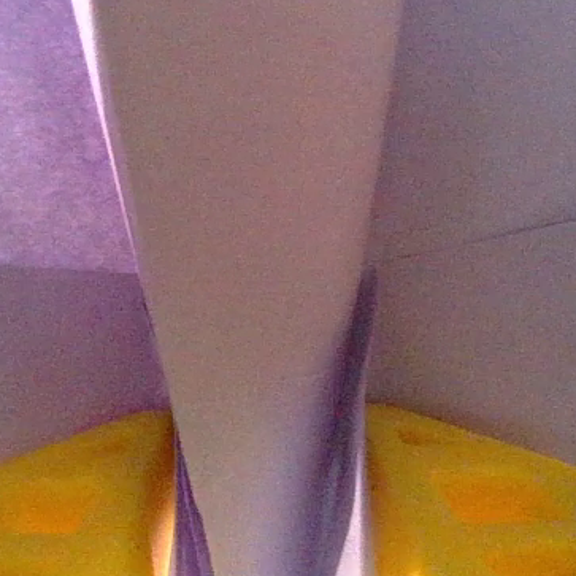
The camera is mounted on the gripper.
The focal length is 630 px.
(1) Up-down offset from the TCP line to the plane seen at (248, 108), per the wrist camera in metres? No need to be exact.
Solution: 0.05 up
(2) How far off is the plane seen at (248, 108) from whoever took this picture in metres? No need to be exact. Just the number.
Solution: 0.08
